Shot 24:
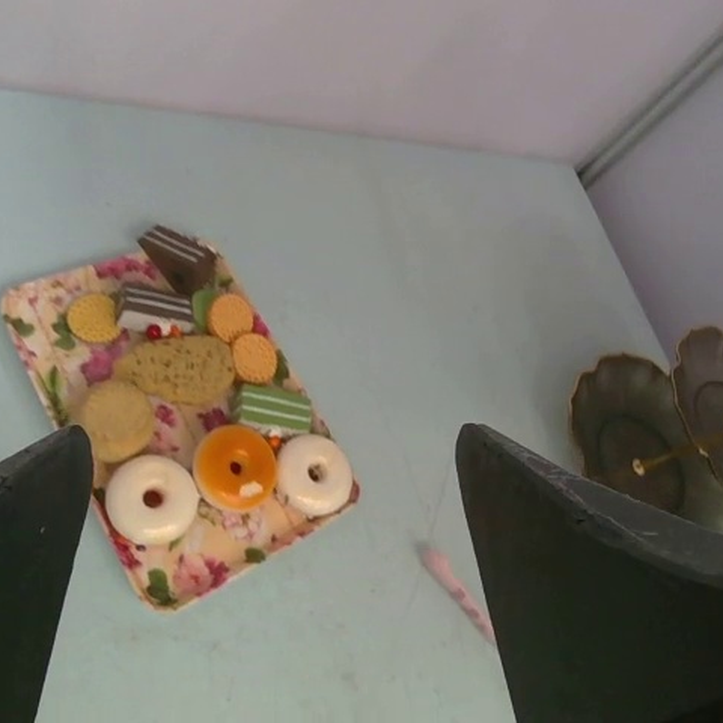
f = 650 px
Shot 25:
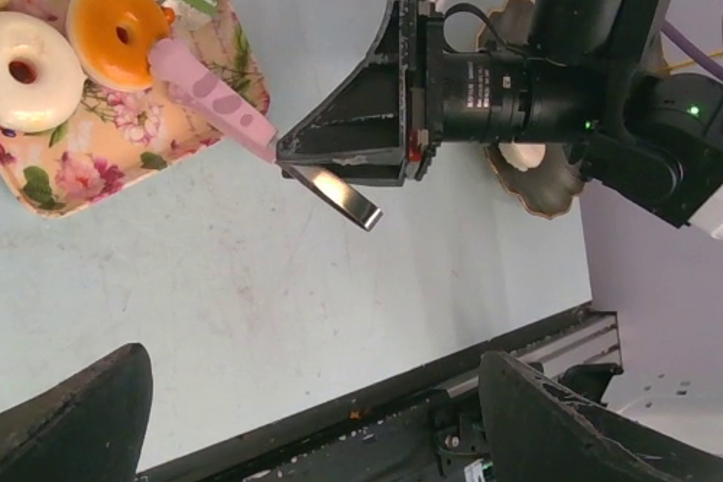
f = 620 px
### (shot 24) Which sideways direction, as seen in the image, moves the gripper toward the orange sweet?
Left.

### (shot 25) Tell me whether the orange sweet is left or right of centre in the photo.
Left.

